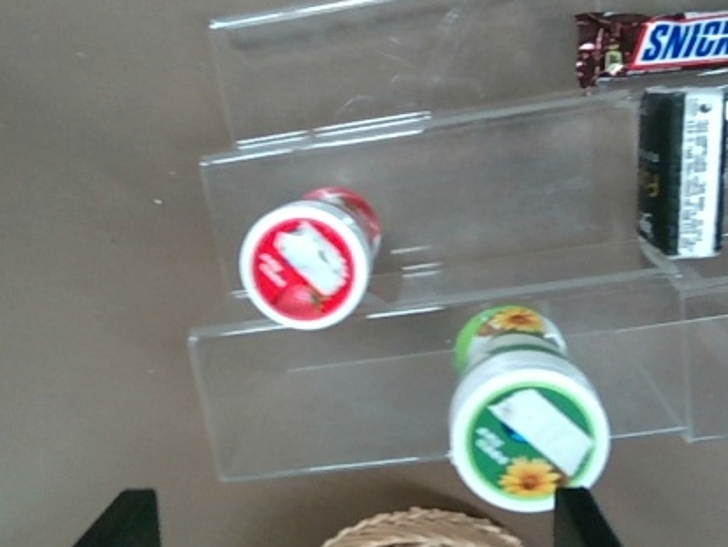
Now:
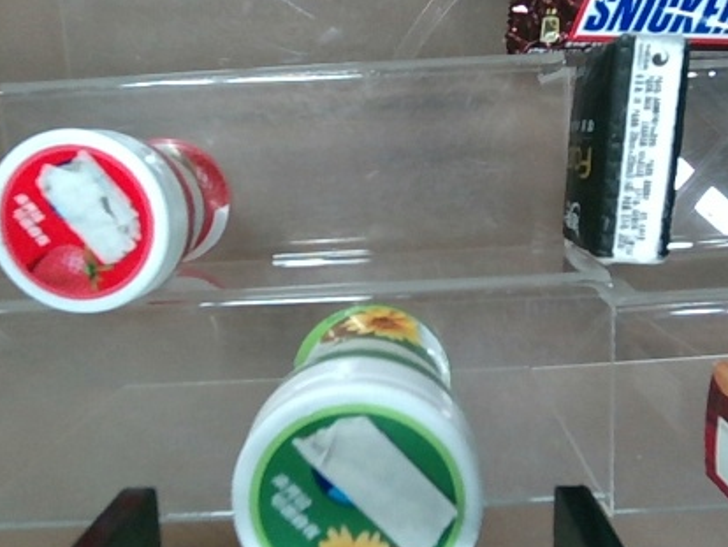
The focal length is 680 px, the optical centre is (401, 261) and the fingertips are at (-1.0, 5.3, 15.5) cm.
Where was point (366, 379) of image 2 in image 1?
[528, 365]
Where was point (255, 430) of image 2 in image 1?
[462, 401]
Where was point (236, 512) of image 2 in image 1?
[454, 452]
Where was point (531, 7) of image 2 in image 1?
[597, 44]
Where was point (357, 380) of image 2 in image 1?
[523, 367]
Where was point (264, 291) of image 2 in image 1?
[426, 301]
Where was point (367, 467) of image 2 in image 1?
[536, 419]
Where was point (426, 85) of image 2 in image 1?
[521, 127]
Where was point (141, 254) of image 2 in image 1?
[348, 286]
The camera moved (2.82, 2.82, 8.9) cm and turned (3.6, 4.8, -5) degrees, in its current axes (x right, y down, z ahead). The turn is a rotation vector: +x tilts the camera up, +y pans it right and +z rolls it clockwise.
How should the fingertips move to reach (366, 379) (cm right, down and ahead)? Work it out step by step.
In image 1: (528, 365)
Lens distortion: small
With the camera's turn undone = (528, 365) rotated by (-3.6, -4.8, 5) degrees = (460, 416)
Disparity in x = 460 - 366 = 94 px
Pixels from centre = 460 - 401 = 59 px
Depth = (focal length × move right - pixels from centre × move ahead) / disparity = (680 × 2.82 - 59 × 8.9) / 94 = (1917.6 - 525.1) / 94 = 1392.5 / 94 = 14.8 cm
Right of the camera = (x - centre x) × depth / focal length = (366 - 401) × 14.8 / 680 = -0.8 cm
Down from the camera = (y - centre y) × depth / focal length = (379 - 261) × 14.8 / 680 = 2.6 cm
Offset = (right, down, depth) - fingertips = (-0.8, 2.6, 14.8) - (-1.0, 5.3, 15.5) = (0.2, -2.7, -0.7) cm
Would the fingertips close on that exact spot? no
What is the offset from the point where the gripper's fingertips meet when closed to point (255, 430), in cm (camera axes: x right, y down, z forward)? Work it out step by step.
In image 1: (462, 401)
Lens distortion: small
With the camera's turn undone = (462, 401) rotated by (-3.6, -4.8, 5) degrees = (391, 448)
Disparity in x = 391 - 255 = 136 px
Pixels from centre = 391 - 401 = -10 px
Depth = (focal length × move right - pixels from centre × move ahead) / disparity = (680 × 2.82 - (-10) × 8.9) / 136 = (1917.6 - (-89)) / 136 = 2006.6 / 136 = 14.8 cm
Right of the camera = (x - centre x) × depth / focal length = (255 - 401) × 14.8 / 680 = -3.2 cm
Down from the camera = (y - centre y) × depth / focal length = (430 - 261) × 14.8 / 680 = 3.7 cm
Offset = (right, down, depth) - fingertips = (-3.2, 3.7, 14.8) - (-1.0, 5.3, 15.5) = (-2.2, -1.6, -0.7) cm
Would the fingertips close on that exact spot? maybe
